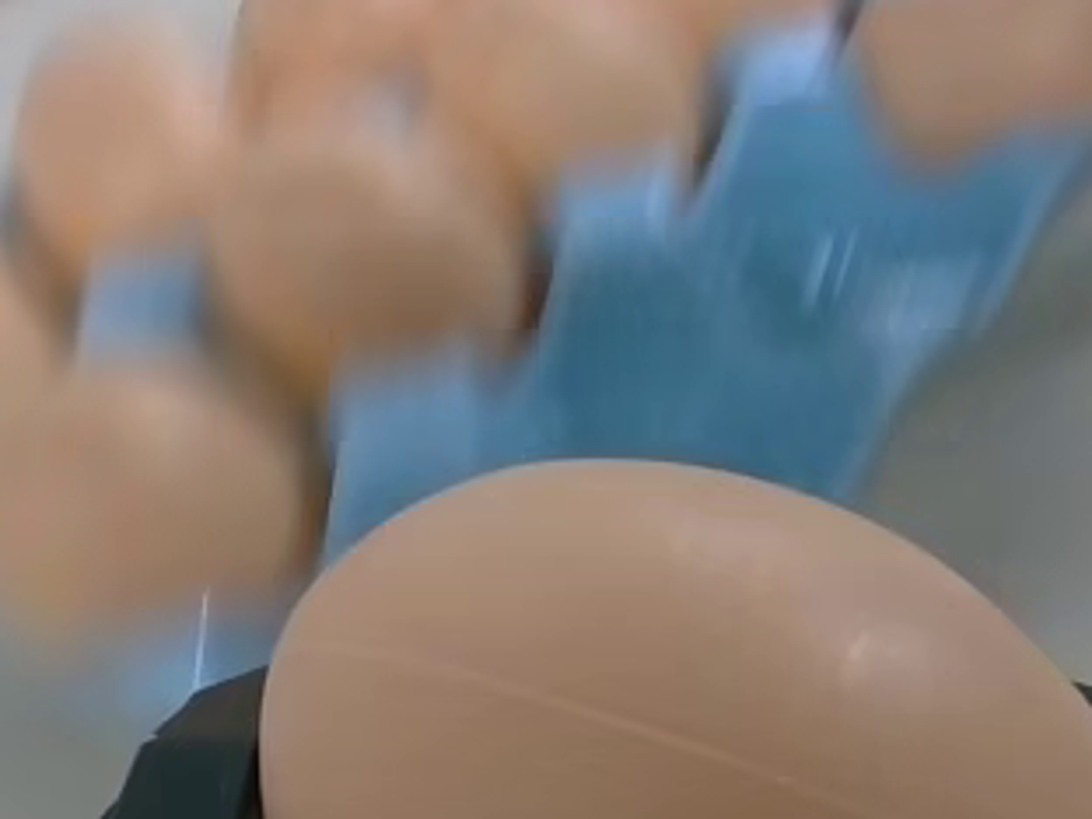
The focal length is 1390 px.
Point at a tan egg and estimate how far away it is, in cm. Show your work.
Pixel: (127, 495)
Endpoints: (81, 366), (170, 624)
Apparent span = √((170 - 81)² + (624 - 366)²) = 273 px
True span ≈ 3.1 cm
Depth = focal length · true span / apparent span = 1390 · 3.1 / 273 = 15.8 cm
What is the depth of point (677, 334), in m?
0.174
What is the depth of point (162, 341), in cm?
16.2
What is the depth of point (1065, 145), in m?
0.199
